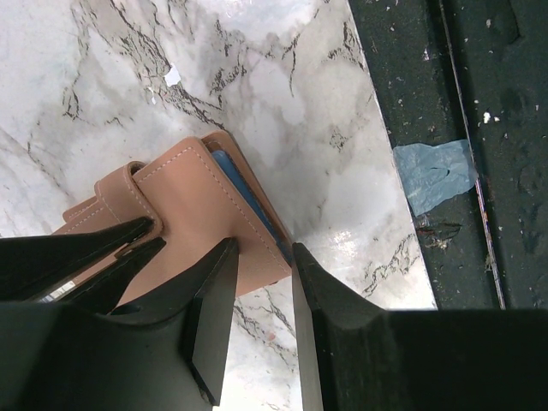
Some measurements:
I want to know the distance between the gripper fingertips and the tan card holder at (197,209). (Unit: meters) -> 0.034 meters, roughly.
